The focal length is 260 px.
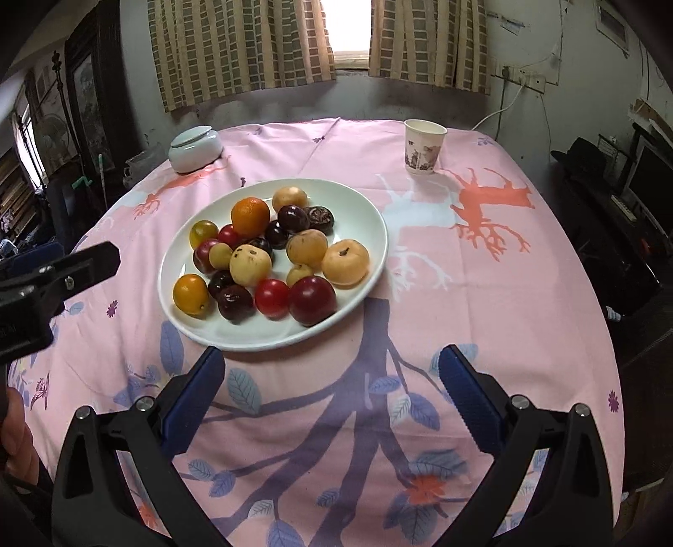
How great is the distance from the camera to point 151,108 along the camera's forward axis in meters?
1.02

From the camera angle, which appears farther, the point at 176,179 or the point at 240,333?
the point at 176,179

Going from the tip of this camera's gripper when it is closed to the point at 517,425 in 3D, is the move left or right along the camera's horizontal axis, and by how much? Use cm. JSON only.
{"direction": "right", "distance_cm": 5.2}

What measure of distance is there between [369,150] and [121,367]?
0.54 m

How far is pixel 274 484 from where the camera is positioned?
136 mm

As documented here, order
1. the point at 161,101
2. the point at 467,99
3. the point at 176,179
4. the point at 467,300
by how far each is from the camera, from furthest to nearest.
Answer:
1. the point at 161,101
2. the point at 467,99
3. the point at 176,179
4. the point at 467,300

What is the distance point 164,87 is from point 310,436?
1556mm

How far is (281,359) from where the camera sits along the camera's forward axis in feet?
0.68

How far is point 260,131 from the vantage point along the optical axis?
61.4cm

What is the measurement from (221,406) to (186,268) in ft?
0.56

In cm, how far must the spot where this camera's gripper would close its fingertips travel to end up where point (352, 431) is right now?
8.6

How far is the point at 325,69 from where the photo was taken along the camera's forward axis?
813mm

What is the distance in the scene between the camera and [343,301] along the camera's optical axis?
22.7 centimetres

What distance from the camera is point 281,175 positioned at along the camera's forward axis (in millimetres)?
432

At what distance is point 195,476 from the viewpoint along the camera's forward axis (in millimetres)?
135

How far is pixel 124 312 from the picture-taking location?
248mm

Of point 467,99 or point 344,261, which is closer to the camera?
point 344,261

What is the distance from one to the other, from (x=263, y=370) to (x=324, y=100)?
1.13 meters

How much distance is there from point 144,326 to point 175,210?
0.24 metres

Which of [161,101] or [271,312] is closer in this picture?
[271,312]

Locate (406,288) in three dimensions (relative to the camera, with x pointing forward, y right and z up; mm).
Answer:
(244, 71, -13)

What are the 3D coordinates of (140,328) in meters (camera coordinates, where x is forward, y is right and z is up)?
(0.233, -0.222, -0.062)

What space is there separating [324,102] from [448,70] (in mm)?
558

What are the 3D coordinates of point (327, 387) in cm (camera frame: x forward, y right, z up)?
(18.9, -0.5, -8.8)

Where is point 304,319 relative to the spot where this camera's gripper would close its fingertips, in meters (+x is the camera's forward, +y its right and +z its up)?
(0.074, -0.024, 0.001)

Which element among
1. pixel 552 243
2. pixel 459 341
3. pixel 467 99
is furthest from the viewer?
pixel 467 99

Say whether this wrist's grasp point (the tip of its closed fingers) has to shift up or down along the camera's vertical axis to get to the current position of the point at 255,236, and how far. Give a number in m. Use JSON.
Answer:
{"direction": "up", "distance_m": 0.078}
